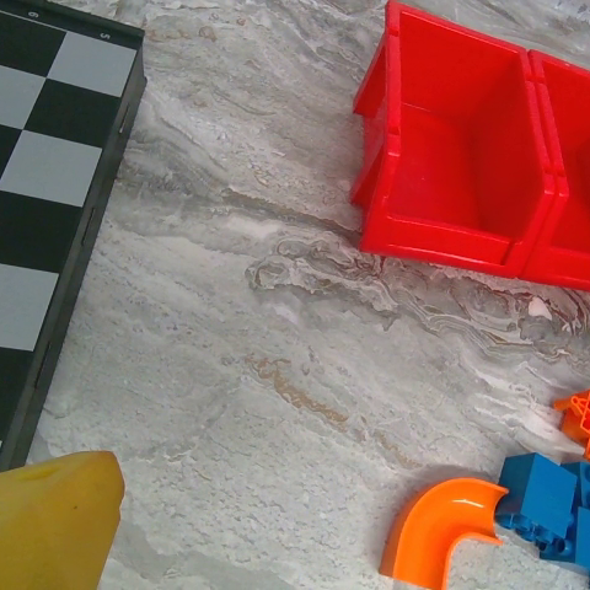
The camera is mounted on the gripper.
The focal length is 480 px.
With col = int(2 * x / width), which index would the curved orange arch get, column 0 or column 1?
column 1

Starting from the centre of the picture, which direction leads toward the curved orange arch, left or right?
right

